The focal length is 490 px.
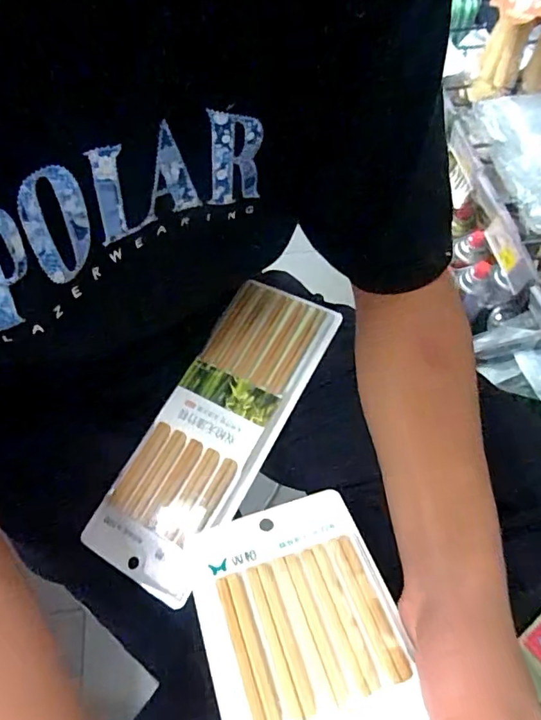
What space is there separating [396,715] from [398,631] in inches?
1.55

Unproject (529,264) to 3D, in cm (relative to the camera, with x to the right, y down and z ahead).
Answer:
(31.0, -11.4, 58.8)

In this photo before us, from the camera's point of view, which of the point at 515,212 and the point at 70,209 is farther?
the point at 515,212

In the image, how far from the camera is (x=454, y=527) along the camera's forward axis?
281 mm

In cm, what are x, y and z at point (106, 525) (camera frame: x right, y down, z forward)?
(-13.9, 14.1, 41.8)

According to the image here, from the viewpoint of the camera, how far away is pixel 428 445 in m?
0.312

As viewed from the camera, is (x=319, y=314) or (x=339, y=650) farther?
(x=319, y=314)

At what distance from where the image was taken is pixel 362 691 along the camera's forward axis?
0.819 ft

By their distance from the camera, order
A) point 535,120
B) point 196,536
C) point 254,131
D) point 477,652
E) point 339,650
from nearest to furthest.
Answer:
point 477,652
point 339,650
point 254,131
point 196,536
point 535,120

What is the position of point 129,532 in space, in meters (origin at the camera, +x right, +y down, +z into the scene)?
(-0.118, 0.145, 0.413)

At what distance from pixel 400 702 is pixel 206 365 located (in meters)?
0.291

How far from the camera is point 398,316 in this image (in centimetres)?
36.7

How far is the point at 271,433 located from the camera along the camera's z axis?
41.9 cm

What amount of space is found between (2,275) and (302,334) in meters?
0.261

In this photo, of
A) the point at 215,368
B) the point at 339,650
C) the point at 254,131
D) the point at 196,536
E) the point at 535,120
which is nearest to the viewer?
the point at 339,650

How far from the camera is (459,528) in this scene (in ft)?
0.916

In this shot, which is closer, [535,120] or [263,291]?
[263,291]

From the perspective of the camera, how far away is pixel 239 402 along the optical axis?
1.405 ft

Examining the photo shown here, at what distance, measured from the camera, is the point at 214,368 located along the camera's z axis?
44.8 cm

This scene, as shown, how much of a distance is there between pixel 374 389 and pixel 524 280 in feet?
1.132

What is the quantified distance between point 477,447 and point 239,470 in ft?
0.605

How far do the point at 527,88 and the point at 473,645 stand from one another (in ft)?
2.504

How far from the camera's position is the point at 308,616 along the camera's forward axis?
10.80 inches
